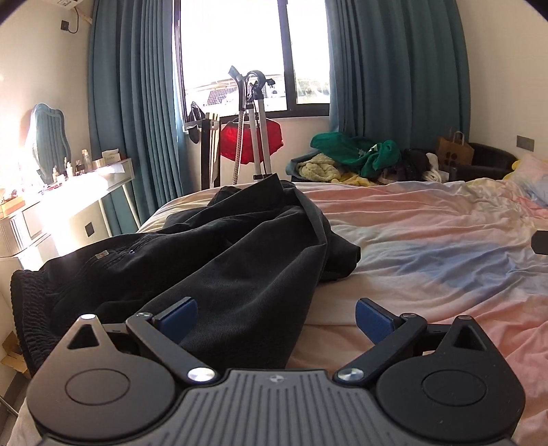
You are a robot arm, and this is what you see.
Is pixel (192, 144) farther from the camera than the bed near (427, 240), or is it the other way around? pixel (192, 144)
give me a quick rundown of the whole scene A bedroom-like space with a large pale surface that looks like a bed, and a big piece of dark fabric spread over its left side. Behind it are a bright window with blue-grey curtains, something red, a metal stand or crutch-like frame and a heap of green cloth. Two black gripper fingers show at the bottom.
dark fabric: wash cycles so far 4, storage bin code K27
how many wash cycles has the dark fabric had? 4 wash cycles
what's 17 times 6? 102
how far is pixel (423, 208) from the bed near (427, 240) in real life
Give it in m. about 0.18 meters
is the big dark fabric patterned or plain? It looks plain, with folds and creases.
